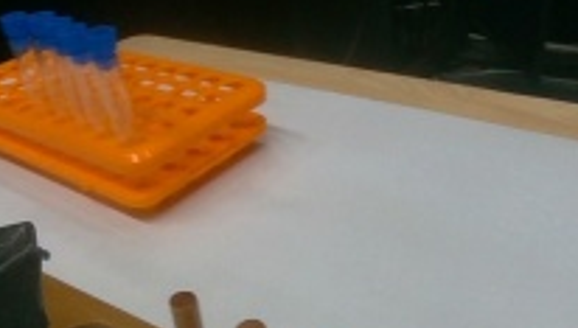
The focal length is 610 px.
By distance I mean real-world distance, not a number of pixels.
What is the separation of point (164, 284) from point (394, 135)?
0.202 m

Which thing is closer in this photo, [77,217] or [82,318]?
[82,318]

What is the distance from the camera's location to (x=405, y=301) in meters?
0.292

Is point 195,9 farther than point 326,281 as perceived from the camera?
Yes

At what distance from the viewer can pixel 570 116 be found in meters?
0.477

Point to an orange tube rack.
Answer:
(110, 121)

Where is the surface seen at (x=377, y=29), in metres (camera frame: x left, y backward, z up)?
(-0.235, -1.668, 0.356)

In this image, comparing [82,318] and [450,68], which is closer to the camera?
[82,318]

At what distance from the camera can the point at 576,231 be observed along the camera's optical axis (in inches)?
12.76

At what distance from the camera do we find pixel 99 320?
0.573ft

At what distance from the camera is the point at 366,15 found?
161.8 cm

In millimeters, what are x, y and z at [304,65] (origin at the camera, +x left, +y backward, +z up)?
(-15, -628, 98)

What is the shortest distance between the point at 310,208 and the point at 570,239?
144 mm

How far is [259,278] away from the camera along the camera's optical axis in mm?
315

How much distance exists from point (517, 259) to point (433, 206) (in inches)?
2.46

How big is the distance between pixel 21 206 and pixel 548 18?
1.524m

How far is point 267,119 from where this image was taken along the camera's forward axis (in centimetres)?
48.0

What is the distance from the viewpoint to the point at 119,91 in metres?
0.343
